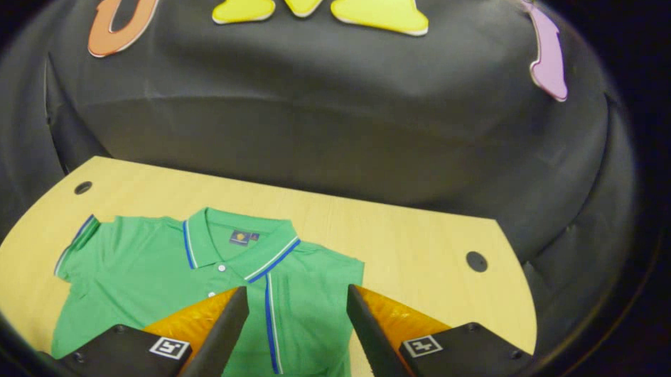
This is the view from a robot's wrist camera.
Question: How far is the blue-edged sleeve cuff at (269, 329) from where the picture was taken in metres? No need to be exact. Number only.
Answer: 0.20

Question: Going by depth from the camera, is the shirt at (143, 279) the nearer one relative to the wooden table at (421, 250)?
Answer: yes

Question: Tell me the distance between the camera and the spot at pixel (229, 220). Give it in metres. No need to be exact. Number only.
Answer: 0.33

Question: what depth is the spot at pixel (396, 128) at
Give it in metres. No need to be exact. Number only.
Answer: 0.37

Question: What distance separates the wooden table at (421, 250) from the shirt at (143, 279) in metres? No need to be exact. Number only.
Answer: 0.43

Question: Which sits further from the lens, the spot at pixel (261, 252) or the spot at pixel (228, 180)?
Answer: spot at pixel (228, 180)

Question: Does the gap between the lens and the spot at pixel (279, 353) exceed 0.1 m?
Answer: yes

